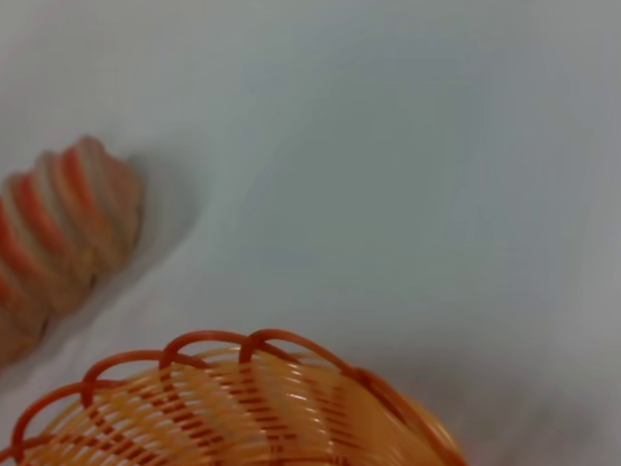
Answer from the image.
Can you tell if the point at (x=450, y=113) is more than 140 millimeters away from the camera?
yes
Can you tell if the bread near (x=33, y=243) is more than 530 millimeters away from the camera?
no
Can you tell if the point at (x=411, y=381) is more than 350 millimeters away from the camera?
no
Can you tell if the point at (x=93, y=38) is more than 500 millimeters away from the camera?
no
